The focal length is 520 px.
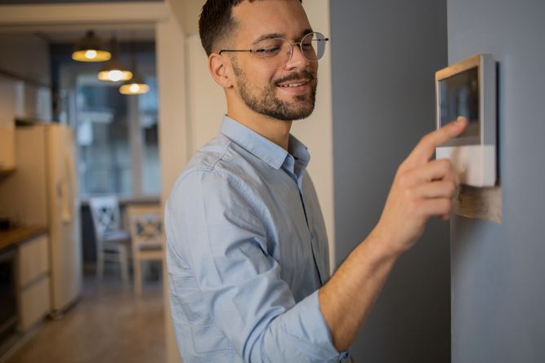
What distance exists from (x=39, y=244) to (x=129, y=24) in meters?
2.89

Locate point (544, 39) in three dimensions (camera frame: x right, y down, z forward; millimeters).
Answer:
(301, -157, 582)

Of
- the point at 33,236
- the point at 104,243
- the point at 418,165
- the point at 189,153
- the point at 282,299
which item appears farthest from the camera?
the point at 104,243

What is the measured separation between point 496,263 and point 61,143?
5.50 metres

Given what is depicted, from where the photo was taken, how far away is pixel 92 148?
8062mm

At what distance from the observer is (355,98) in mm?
2128

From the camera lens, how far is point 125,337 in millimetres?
4793

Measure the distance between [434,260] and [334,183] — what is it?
505 mm

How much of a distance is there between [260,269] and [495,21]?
1.59ft

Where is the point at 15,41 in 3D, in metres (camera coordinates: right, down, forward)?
(-2.69, -1.48, 5.48)

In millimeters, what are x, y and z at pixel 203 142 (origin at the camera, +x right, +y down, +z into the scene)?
(-301, -170, 2274)

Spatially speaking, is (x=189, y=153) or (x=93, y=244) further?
(x=93, y=244)

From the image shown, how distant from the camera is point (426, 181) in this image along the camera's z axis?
665 mm

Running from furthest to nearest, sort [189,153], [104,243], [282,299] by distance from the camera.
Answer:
[104,243] > [189,153] > [282,299]

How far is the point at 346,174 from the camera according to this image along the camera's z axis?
2.15m

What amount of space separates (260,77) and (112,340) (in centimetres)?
424

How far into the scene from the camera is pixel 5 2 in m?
3.09

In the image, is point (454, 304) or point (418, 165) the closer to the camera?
point (418, 165)

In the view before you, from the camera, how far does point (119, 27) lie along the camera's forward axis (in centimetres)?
321

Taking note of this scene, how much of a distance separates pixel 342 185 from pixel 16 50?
4.68m

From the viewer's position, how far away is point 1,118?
16.4 ft

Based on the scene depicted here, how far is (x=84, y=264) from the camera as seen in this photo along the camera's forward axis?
25.4 ft

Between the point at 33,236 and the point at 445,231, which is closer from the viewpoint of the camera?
the point at 445,231
